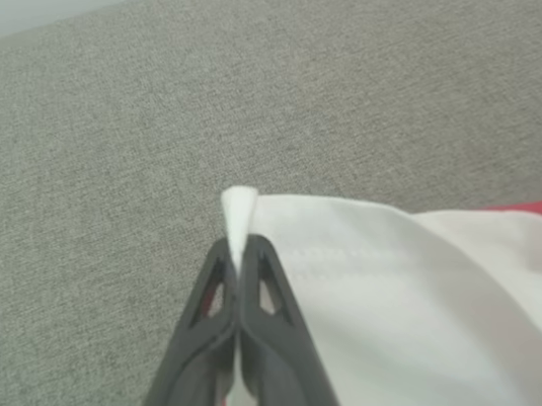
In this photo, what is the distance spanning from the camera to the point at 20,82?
0.788ft

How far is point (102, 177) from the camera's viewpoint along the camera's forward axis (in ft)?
0.632

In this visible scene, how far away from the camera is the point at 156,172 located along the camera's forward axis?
7.57 inches

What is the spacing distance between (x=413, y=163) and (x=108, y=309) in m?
0.122

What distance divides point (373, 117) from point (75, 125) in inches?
5.05

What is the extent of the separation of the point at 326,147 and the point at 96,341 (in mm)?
111

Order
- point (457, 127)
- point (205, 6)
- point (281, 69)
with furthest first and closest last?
1. point (205, 6)
2. point (281, 69)
3. point (457, 127)

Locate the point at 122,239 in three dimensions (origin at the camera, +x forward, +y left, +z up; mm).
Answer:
(173, 54, -13)

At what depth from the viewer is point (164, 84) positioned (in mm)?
228

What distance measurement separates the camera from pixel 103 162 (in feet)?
0.648

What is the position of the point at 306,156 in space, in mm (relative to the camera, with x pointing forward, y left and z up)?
(194, -13, 18)

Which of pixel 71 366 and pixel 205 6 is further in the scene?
pixel 205 6

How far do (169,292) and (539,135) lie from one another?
0.151m

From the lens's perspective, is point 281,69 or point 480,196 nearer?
point 480,196

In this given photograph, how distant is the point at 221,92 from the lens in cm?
22.1

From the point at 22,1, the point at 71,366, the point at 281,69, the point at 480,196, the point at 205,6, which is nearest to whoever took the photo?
the point at 71,366

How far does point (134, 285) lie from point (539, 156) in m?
0.155

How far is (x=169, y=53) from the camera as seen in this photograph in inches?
9.65

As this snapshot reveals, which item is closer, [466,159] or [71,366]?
[71,366]

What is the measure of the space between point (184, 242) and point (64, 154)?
0.240 feet

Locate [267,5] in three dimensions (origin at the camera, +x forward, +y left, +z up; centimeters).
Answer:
(26.8, 0.2, 10.5)

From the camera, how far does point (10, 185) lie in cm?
19.3

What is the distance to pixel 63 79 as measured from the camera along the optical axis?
238 millimetres
